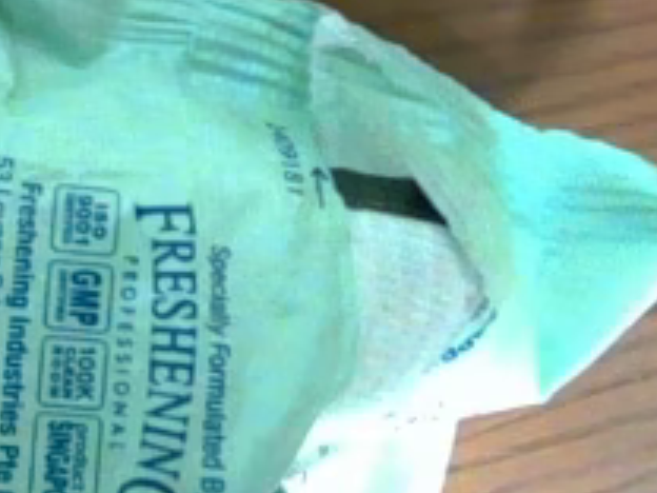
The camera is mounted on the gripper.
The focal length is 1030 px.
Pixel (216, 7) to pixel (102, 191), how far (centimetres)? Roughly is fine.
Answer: 2 cm
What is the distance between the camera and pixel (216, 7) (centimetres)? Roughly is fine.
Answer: 9 cm
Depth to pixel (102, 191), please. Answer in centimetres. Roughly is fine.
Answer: 7 cm
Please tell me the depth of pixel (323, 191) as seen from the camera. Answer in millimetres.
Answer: 86 mm
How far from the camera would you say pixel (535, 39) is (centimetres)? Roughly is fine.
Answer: 11 cm
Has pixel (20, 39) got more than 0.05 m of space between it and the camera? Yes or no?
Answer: yes
